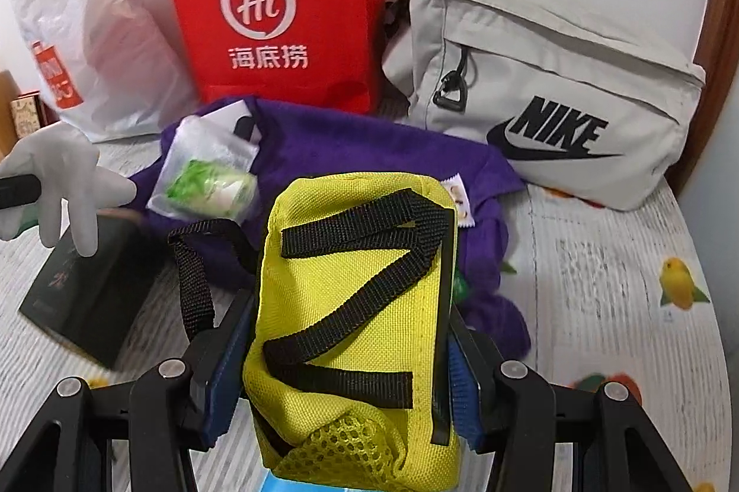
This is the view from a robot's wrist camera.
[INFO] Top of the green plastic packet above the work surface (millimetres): 42
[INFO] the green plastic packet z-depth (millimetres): 317
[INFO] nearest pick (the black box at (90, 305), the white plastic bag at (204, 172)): black box
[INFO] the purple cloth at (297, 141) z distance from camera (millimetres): 404
